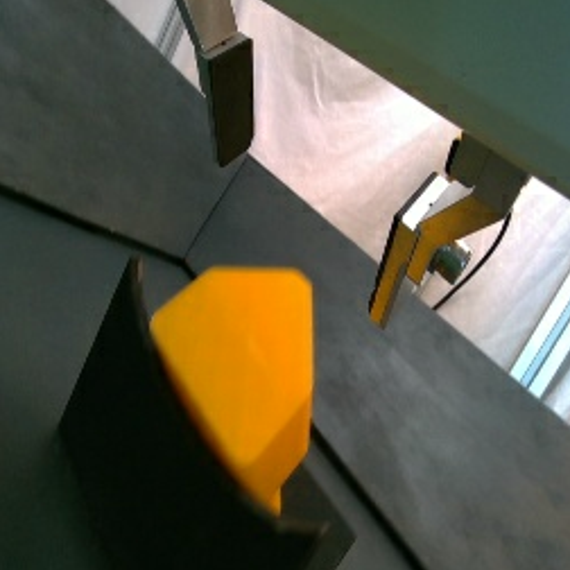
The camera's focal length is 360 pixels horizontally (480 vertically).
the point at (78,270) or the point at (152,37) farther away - The point at (152,37)
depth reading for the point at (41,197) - 315mm
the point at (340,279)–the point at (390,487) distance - 199mm
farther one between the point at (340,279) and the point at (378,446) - The point at (340,279)
